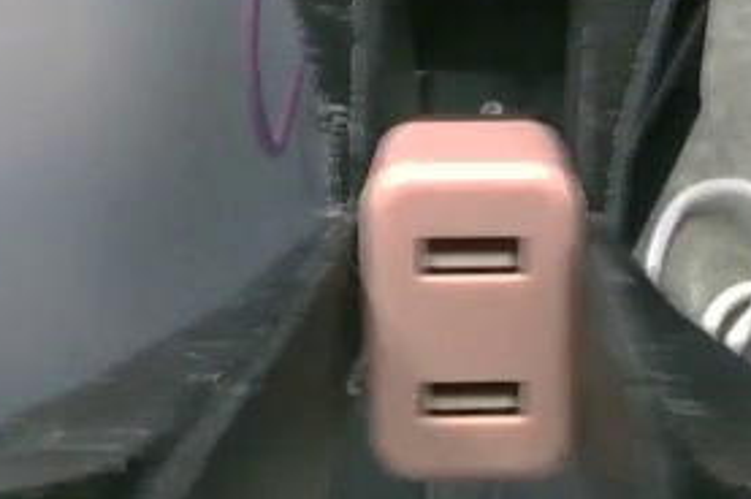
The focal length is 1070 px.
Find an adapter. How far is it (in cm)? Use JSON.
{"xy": [473, 207], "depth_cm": 12.7}
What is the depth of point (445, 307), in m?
0.130
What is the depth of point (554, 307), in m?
0.130
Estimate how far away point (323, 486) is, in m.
0.113
